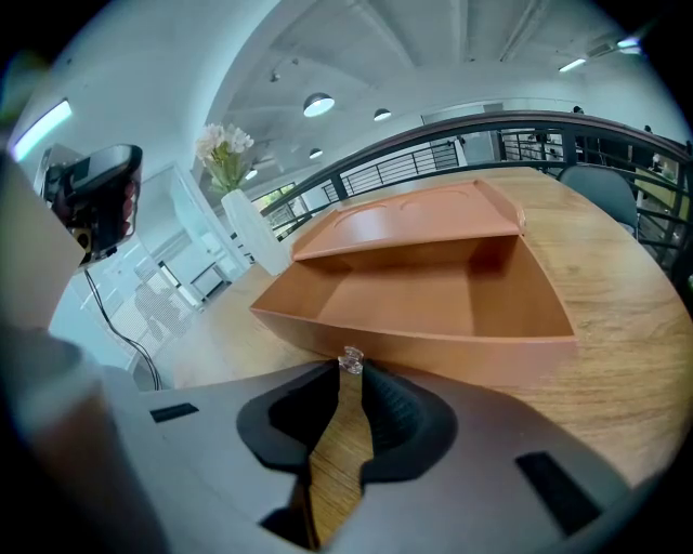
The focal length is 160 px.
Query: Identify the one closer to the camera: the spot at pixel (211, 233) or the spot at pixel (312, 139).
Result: the spot at pixel (211, 233)
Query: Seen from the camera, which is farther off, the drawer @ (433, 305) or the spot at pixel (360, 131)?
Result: the spot at pixel (360, 131)
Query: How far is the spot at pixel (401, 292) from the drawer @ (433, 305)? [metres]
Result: 0.04 m
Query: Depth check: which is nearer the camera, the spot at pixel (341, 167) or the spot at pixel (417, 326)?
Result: the spot at pixel (417, 326)
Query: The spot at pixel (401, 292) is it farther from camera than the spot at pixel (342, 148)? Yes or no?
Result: no
